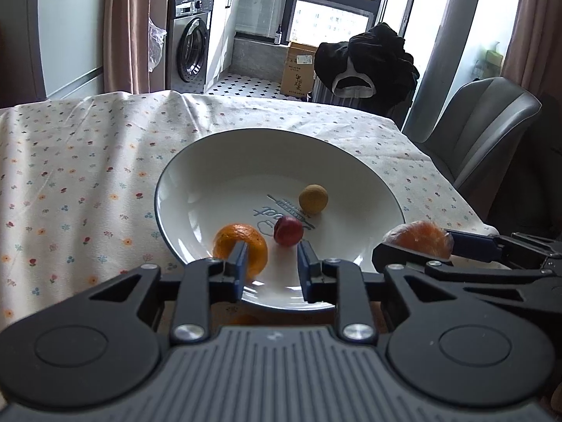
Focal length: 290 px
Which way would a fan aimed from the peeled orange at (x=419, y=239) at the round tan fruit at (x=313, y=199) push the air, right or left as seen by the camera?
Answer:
left
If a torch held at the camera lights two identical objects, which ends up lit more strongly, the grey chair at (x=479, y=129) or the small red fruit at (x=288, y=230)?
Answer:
the small red fruit
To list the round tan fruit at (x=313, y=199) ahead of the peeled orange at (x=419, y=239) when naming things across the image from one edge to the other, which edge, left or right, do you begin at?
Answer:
left
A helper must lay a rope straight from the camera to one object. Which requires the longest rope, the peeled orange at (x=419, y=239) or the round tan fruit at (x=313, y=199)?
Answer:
the round tan fruit
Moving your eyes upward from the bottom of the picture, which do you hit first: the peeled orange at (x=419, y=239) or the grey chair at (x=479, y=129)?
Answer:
the peeled orange
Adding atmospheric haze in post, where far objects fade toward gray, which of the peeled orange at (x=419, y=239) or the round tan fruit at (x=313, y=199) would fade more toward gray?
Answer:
the round tan fruit
